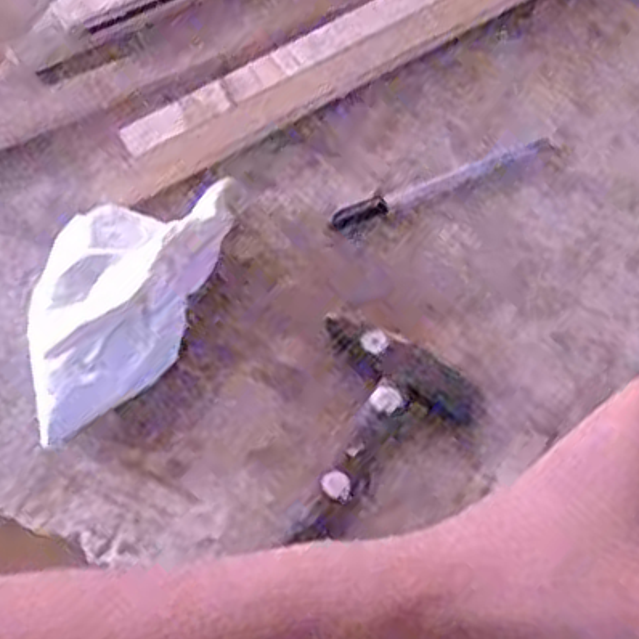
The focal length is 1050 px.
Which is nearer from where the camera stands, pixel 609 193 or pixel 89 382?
pixel 89 382

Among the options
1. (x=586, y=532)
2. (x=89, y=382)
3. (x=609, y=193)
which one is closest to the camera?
(x=586, y=532)

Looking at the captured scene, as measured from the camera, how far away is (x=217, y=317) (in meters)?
0.631

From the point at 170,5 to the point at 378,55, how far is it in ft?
0.505

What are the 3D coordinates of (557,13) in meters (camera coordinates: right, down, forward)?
(0.170, -0.219, 0.734)

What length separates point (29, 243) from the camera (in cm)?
67.8

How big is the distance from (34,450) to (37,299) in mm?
87

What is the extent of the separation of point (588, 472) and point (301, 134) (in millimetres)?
440

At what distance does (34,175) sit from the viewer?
2.299 feet

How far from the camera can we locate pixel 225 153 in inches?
27.44

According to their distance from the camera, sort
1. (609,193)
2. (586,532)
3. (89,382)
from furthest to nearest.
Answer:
(609,193) > (89,382) > (586,532)

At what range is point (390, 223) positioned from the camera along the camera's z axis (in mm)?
666

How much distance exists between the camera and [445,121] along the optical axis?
2.295ft

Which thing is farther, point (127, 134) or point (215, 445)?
point (127, 134)

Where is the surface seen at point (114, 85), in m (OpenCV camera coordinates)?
(-0.140, -0.160, 0.721)

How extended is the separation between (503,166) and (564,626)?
17.53 inches

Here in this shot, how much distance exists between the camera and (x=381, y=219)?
0.668 m

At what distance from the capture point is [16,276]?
669 mm

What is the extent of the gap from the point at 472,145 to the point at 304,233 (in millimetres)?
132

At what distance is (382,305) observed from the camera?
63.7 cm

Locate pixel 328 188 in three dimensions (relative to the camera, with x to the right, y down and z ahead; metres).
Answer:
(0.006, -0.085, 0.677)

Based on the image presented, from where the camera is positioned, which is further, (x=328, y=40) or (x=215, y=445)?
(x=328, y=40)

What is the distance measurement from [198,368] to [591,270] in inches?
9.78
